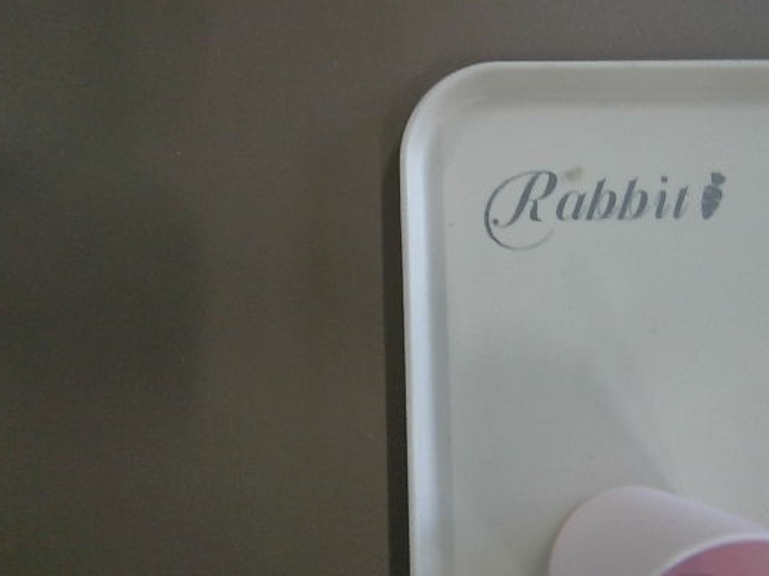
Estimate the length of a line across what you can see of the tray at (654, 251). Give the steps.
Physical size ≈ 14.9 cm
Edges: (653, 62), (653, 486)
Size in the image = 486 - 62 = 424 px
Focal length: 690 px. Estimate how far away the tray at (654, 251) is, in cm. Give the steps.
Distance = focal length · physical size / size in the image = 690 · 14.9 / 424 = 24.2 cm
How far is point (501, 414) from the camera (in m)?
0.24
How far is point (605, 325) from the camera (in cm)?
24.2
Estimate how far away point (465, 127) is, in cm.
24.7
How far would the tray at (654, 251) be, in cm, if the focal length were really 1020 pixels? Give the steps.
Distance = focal length · physical size / size in the image = 1020 · 14.9 / 424 = 35.8 cm
